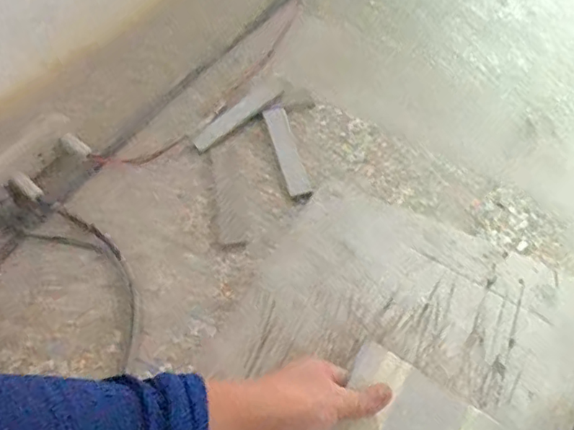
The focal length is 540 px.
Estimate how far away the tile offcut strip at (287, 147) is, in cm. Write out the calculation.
Edges: (273, 107), (302, 196)
Actual size ≈ 12.2 cm
Apparent size = √((302 - 273)² + (196 - 107)²) = 94 px
Distance = focal length · actual size / apparent size = 540 · 12.2 / 94 = 70.1 cm
